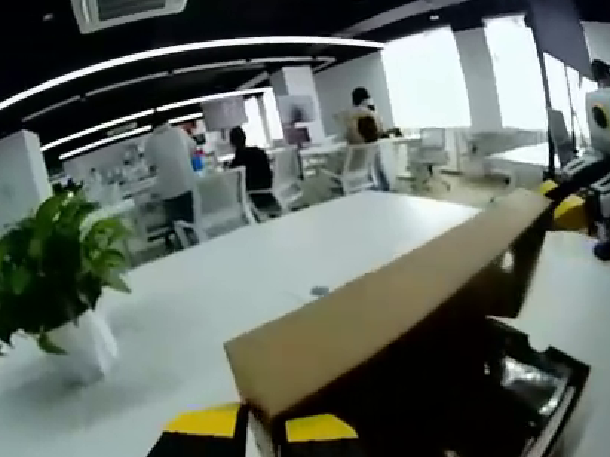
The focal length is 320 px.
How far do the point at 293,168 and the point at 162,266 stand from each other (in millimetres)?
2281

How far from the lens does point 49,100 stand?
136.58 inches

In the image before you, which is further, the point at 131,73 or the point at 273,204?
the point at 131,73

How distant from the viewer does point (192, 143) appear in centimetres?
272.8

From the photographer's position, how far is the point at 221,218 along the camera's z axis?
7.509 ft

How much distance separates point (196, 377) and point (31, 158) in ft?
19.099

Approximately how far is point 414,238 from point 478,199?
3203mm

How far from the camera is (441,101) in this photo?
447.8 centimetres

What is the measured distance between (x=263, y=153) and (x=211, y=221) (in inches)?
33.98

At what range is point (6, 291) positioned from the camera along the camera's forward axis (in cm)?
28.8

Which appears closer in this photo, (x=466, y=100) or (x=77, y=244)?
(x=77, y=244)

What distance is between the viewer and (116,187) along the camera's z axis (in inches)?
176.47

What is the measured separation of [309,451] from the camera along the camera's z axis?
6.6cm

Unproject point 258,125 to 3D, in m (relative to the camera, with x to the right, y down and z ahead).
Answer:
(-0.854, -2.034, 5.874)

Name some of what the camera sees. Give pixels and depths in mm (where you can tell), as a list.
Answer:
- shoe box [536,425]
- potted green plant [46,270]: 349 mm
- white table [217,300]: 658 mm

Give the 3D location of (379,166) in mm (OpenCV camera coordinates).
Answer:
(826, -682, 3357)

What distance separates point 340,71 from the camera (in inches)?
231.16

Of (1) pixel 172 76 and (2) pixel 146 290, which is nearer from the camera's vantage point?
(2) pixel 146 290
